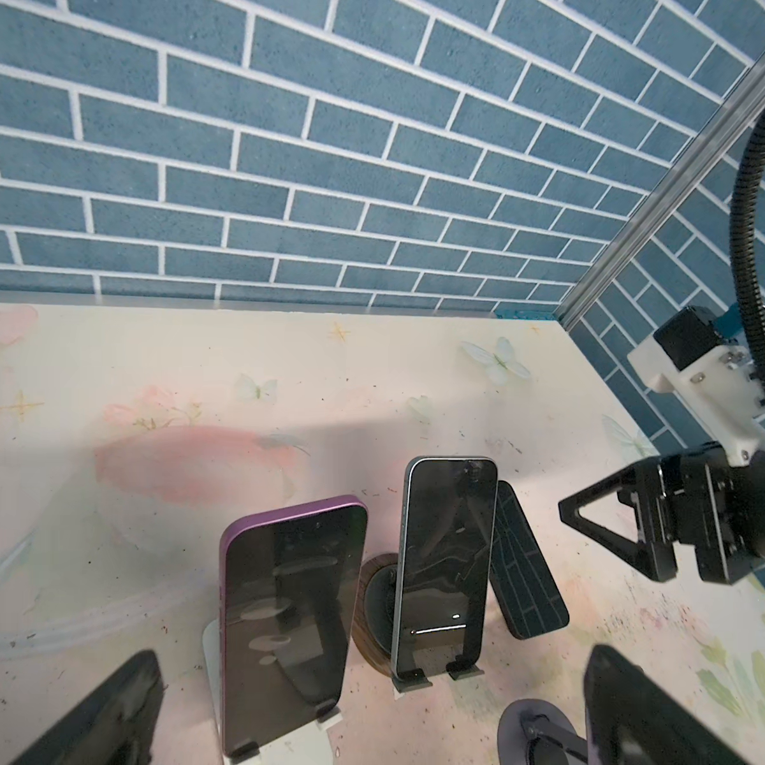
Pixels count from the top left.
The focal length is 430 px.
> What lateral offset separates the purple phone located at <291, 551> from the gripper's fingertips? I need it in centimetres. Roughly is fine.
Left by 4 cm
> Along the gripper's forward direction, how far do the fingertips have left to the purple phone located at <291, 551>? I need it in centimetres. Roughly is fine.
8 cm
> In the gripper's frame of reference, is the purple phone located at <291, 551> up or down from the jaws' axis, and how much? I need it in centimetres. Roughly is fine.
Down by 5 cm
